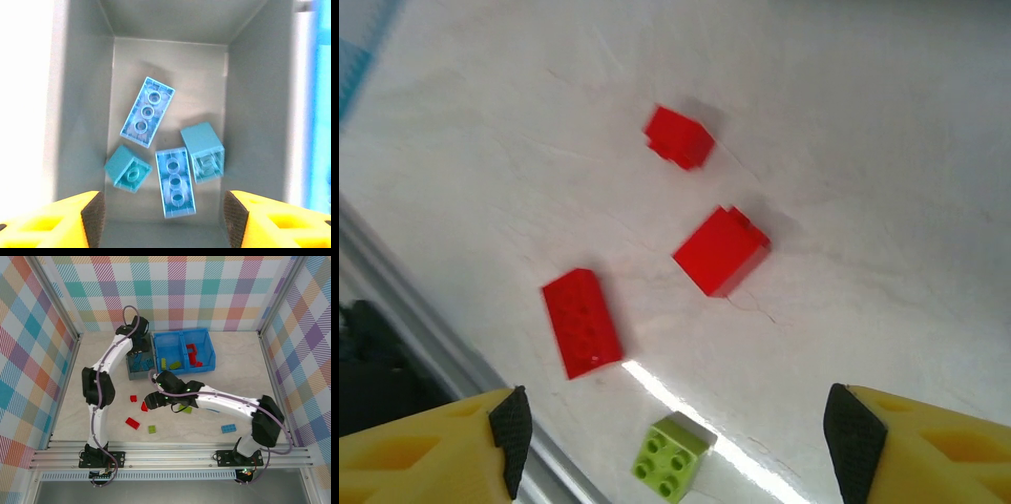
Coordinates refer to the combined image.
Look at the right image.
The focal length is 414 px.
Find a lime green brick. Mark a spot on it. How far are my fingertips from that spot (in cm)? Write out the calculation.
Where the fingertips would meet: at (676, 409), depth ≈ 9.3 cm
Lime green brick: at (673, 454), depth ≈ 22.4 cm
Forward = object depth - fingertip depth = 22.4 - 9.3 = 13.1 cm
Right of the fingertips ≈ 0.0 cm
Down from the fingertips ≈ 7.4 cm
Total distance = sqrt(forward^2 + right^2 + down^2) = sqrt(13.1^2 + 0.0^2 + 7.4^2) = 15.0 cm
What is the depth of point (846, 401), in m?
0.083
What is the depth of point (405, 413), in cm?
31.4
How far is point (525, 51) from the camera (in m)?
0.336
